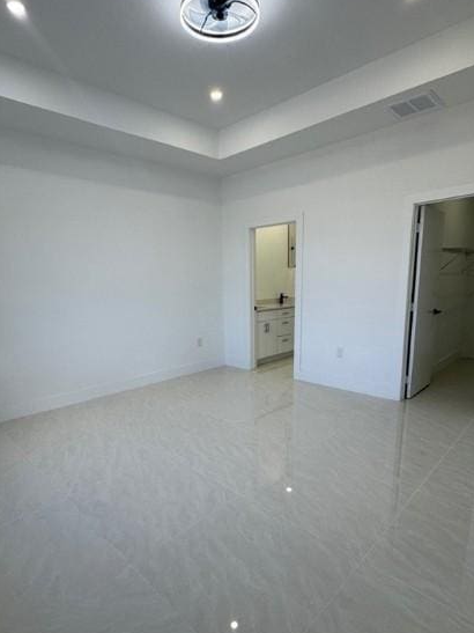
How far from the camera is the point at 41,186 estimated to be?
3.63 metres

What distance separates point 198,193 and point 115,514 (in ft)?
13.7

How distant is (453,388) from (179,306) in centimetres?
355

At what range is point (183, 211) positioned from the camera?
4.93 m

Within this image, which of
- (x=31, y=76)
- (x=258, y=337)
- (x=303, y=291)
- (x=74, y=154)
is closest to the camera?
(x=31, y=76)

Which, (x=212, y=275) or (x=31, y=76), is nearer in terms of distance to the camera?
(x=31, y=76)

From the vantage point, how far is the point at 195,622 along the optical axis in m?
1.37

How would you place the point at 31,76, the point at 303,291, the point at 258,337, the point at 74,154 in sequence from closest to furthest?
the point at 31,76
the point at 74,154
the point at 303,291
the point at 258,337

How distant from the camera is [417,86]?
10.0ft

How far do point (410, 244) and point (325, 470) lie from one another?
246 centimetres

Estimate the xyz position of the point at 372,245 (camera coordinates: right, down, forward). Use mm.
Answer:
(1439, -722, 4102)

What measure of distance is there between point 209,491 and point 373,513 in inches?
39.4

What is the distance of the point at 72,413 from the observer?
3627mm

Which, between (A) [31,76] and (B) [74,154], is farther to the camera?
(B) [74,154]

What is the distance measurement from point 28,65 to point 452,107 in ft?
11.6

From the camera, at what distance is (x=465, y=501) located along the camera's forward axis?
2213 mm

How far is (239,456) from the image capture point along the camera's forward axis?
2763 millimetres

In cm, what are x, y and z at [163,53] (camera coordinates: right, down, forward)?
(-57, -196, 297)

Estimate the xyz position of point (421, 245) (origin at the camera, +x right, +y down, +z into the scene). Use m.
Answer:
(1.85, -0.68, 3.91)

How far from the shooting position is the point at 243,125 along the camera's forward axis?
13.8ft

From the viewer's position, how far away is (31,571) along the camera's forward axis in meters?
1.59

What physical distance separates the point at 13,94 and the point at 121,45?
923 mm
